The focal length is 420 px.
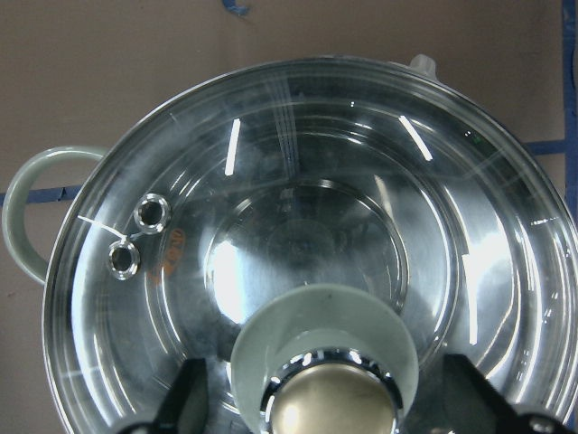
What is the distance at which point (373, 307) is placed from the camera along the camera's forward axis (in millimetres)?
148

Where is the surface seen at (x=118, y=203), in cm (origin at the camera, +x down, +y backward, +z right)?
(-0.5, -18.4, -7.8)

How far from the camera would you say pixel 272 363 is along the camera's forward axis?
13.8cm

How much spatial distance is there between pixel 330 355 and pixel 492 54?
266 millimetres

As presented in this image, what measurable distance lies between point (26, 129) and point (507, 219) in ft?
1.037

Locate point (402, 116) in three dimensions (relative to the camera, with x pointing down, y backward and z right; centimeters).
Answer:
(-4.4, -18.7, 4.8)

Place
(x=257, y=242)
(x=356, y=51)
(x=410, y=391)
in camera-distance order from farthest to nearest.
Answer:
(x=356, y=51), (x=257, y=242), (x=410, y=391)

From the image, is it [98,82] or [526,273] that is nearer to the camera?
[526,273]

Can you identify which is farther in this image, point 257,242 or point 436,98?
point 257,242

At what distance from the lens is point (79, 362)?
187 mm

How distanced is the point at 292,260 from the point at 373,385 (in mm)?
134

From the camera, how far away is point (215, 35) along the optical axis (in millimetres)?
293

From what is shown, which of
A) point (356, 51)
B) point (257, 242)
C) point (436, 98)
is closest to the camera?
point (436, 98)

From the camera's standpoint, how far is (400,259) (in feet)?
0.822

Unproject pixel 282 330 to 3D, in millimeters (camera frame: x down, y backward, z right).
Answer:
(40, -143, -4)

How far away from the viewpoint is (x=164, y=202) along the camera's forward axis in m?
0.200

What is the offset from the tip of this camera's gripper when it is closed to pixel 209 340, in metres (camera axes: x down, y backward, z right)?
(0.014, -0.084, -0.061)

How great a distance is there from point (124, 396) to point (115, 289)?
0.051 metres

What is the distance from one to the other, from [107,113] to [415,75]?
0.734 feet

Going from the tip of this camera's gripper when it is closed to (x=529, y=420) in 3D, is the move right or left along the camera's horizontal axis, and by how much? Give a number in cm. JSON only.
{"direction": "right", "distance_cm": 4.9}

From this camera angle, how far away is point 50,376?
0.181 m

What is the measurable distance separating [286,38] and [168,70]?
0.087m

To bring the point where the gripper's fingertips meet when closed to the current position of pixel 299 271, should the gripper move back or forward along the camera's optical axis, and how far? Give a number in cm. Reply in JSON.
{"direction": "forward", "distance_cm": 9.6}

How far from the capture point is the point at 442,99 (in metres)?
0.176

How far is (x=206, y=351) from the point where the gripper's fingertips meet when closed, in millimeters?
104

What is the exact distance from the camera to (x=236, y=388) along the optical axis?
0.151m

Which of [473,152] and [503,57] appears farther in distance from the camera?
[503,57]
